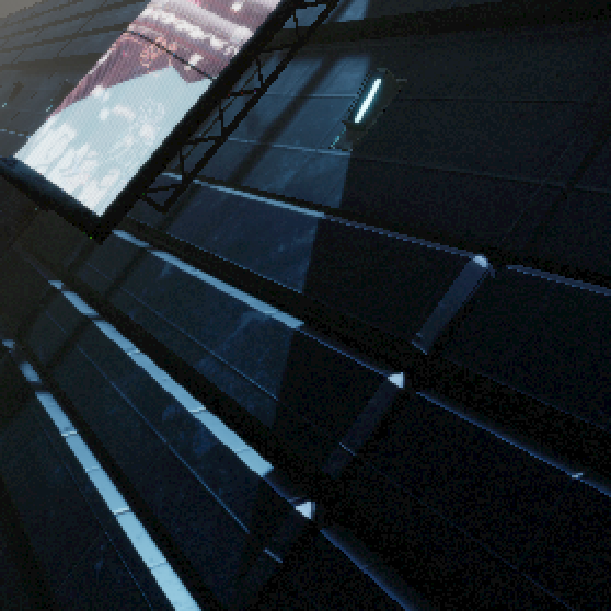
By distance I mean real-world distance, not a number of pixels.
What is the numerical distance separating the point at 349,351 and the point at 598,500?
2090 millimetres

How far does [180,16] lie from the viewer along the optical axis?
13642mm

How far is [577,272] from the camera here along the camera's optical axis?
4150mm

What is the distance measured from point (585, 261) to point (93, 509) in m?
4.06

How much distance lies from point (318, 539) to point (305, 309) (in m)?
1.98

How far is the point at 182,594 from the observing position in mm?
4442

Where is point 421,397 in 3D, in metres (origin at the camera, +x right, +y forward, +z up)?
(0.68, 4.01, -0.53)

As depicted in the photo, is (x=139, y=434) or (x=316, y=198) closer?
(x=139, y=434)

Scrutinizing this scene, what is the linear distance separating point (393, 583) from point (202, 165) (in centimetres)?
579

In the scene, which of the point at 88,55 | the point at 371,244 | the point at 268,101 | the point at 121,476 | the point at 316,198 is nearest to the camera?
the point at 371,244

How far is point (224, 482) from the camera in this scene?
4713 mm

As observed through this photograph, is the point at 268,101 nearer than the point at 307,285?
No

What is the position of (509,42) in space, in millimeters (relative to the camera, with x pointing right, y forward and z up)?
(1793, 6024, 2293)

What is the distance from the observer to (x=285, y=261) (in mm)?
5856

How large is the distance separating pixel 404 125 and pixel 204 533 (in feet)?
12.8

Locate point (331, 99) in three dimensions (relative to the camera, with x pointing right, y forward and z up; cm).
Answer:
(31, 763, 223)

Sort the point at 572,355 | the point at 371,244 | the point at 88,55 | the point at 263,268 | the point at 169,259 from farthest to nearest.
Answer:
the point at 88,55, the point at 169,259, the point at 263,268, the point at 371,244, the point at 572,355

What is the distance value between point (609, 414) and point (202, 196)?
550 cm

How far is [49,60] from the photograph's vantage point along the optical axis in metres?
20.1

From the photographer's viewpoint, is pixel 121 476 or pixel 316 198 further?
pixel 316 198

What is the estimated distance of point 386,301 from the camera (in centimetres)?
472

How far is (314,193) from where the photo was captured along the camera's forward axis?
6.67 meters

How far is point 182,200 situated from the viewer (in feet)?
26.4
